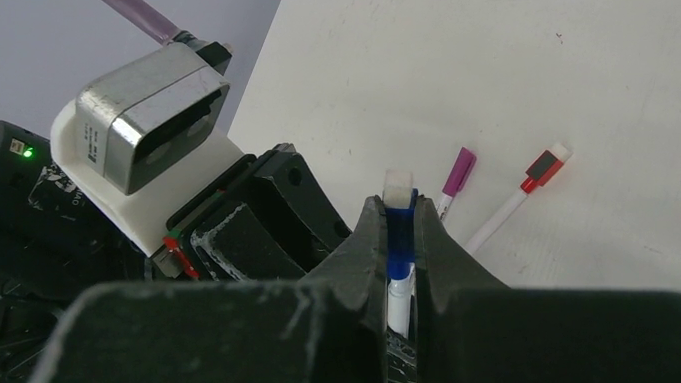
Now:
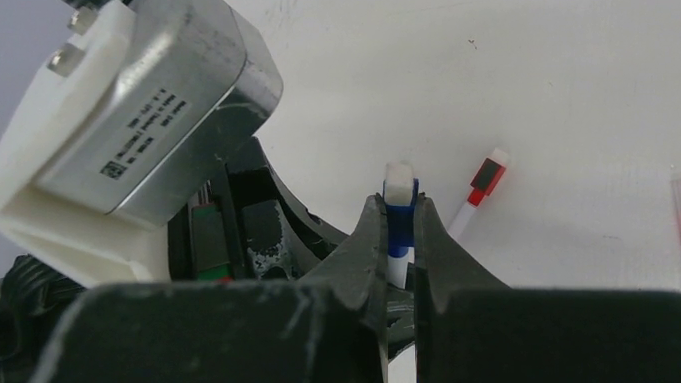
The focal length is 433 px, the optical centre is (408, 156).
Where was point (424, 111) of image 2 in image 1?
[500, 97]
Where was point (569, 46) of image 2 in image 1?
[655, 52]
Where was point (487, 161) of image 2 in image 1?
[546, 153]
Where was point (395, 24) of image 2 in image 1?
[491, 10]
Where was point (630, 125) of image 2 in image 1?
out of view
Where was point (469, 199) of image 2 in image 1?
[522, 186]
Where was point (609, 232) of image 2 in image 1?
[651, 244]
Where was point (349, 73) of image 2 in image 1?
[441, 52]
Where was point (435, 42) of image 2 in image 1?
[524, 32]
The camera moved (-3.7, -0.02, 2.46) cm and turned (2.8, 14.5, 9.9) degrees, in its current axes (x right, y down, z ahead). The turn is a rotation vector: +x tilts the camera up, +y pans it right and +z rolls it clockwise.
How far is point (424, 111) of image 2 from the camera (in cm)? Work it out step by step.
Same point in image 1: (500, 97)
Lens distortion: small
With the camera's turn undone = (500, 97) rotated by (-2.8, -14.5, -9.9) degrees = (380, 114)
Shift in x = 380 - 424 = -44 px
Pixels from centre = 380 - 408 = -28 px
Depth = (focal length * move right - pixels from centre * move ahead) / shift = (433 * (-3.7) - (-28) * 2.46) / (-44) = (-1602.1 - (-68.88)) / (-44) = -1533.22 / (-44) = 34.8 cm
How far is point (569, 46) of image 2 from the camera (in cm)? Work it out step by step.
Same point in image 1: (655, 52)
Lens distortion: small
With the camera's turn undone = (655, 52) rotated by (-2.8, -14.5, -9.9) degrees = (507, 55)
Shift in x = 507 - 569 = -62 px
Pixels from centre = 507 - 408 = 99 px
Depth = (focal length * move right - pixels from centre * move ahead) / shift = (433 * (-3.7) - 99 * 2.46) / (-62) = (-1602.1 - 243.54) / (-62) = -1845.64 / (-62) = 29.8 cm
